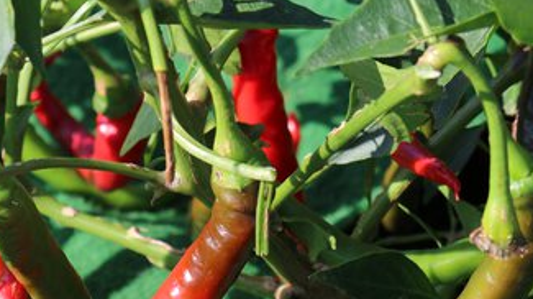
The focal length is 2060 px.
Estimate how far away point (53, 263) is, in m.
0.71
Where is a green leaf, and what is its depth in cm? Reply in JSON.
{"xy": [400, 22], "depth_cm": 61.0}
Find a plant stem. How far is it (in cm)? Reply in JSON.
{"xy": [28, 166], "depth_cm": 63.7}
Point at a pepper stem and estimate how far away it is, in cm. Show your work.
Location: (499, 153)
Opposite edges: (458, 43), (517, 247)
Apparent size = sqrt((517 - 458)^2 + (247 - 43)^2) = 212 px
Real size: about 6.1 cm
Depth = focal length * real size / apparent size = 2060 * 6.1 / 212 = 59.3 cm
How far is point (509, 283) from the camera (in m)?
0.62
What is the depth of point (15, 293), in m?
0.73
